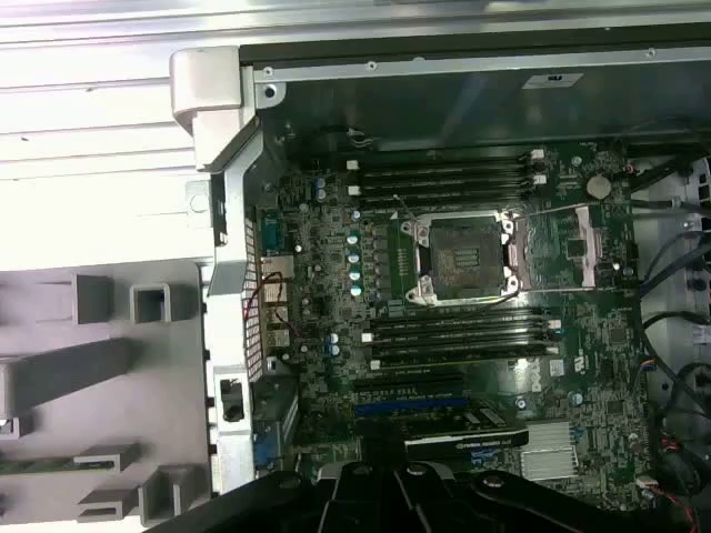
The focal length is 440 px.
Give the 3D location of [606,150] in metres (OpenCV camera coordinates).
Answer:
(0.211, -0.102, 0.366)

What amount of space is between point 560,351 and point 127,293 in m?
0.36

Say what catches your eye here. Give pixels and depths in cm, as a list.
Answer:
- socket (460, 257): 35.8 cm

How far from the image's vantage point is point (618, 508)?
13.95 inches

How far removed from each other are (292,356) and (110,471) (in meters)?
0.17

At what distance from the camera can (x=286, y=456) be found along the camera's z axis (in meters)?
0.26

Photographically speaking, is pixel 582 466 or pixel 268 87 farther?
pixel 582 466

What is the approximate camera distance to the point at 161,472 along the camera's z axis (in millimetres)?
351

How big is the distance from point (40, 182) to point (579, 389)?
0.49 metres

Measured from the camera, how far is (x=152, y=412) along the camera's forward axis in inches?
14.26

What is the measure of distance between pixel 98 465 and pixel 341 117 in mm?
321

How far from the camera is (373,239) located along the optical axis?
35.6 centimetres

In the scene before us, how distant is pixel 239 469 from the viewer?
0.661ft

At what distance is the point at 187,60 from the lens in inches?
8.23

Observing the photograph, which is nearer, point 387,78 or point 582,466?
point 387,78

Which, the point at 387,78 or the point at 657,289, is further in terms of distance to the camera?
the point at 657,289

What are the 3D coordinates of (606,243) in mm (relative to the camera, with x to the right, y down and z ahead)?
(209, -24, 363)

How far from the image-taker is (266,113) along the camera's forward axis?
21.8 centimetres
